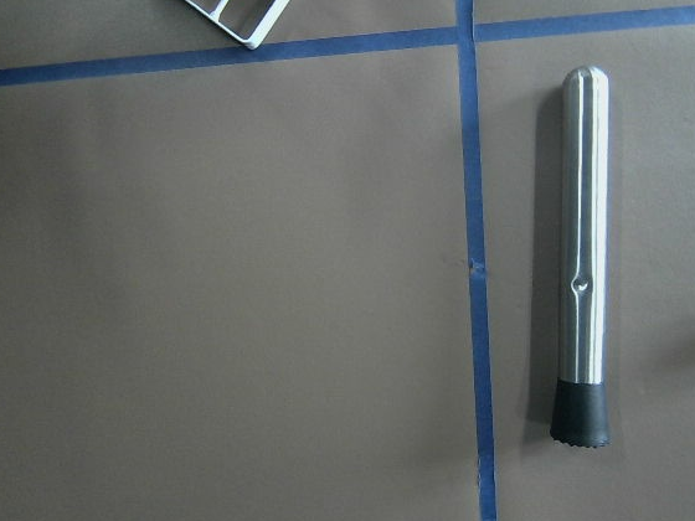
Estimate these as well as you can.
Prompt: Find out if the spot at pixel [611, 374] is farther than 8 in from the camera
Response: yep

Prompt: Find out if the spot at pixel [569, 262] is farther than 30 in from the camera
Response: nope

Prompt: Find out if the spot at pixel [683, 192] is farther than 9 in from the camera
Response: yep

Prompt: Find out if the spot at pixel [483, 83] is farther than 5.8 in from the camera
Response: yep

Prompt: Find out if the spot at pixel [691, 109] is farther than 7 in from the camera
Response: yep

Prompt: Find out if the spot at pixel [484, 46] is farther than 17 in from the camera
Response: nope

